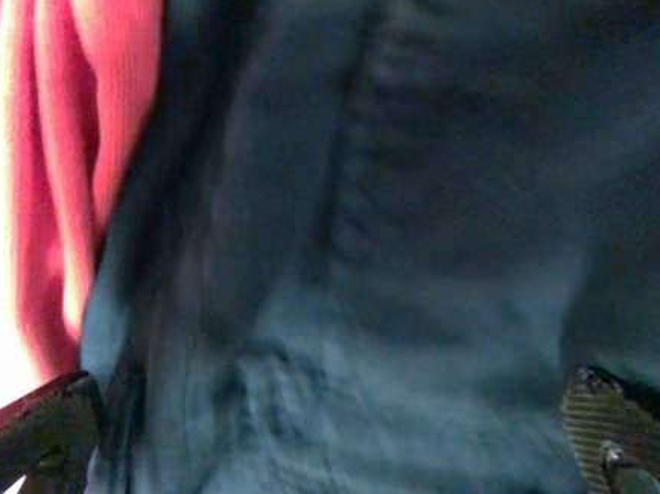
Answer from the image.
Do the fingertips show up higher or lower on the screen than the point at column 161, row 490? The fingertips are higher in the 2D image.
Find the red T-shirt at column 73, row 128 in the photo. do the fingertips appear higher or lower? The fingertips are lower in the photo.
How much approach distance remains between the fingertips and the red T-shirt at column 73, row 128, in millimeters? Something like 12 mm.
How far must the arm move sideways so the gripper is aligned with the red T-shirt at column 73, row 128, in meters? Roughly 0.044 m left.
